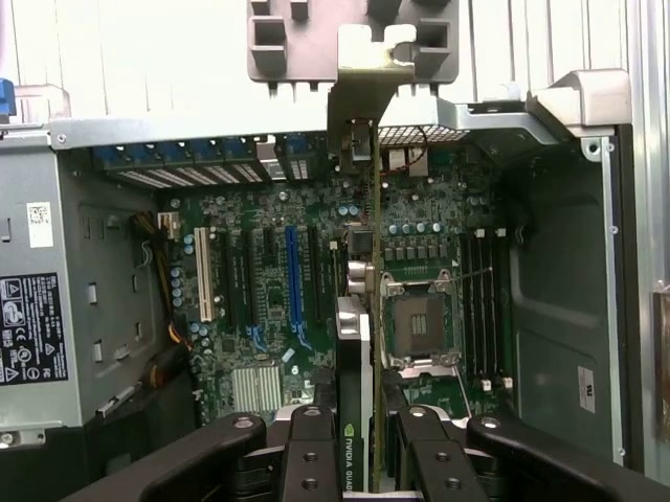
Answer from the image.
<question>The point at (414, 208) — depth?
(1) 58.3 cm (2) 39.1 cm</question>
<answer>2</answer>
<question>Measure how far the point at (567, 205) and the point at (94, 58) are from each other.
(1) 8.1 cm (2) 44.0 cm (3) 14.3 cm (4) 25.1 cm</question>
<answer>2</answer>
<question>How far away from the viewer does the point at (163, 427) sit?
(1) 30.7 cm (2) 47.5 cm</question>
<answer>1</answer>
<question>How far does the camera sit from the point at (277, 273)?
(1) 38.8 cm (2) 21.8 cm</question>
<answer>1</answer>
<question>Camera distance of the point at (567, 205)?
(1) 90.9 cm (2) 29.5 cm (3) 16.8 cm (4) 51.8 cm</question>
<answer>2</answer>
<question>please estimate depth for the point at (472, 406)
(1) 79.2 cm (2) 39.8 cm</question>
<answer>2</answer>
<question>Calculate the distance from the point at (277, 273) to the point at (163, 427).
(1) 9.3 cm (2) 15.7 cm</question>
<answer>2</answer>
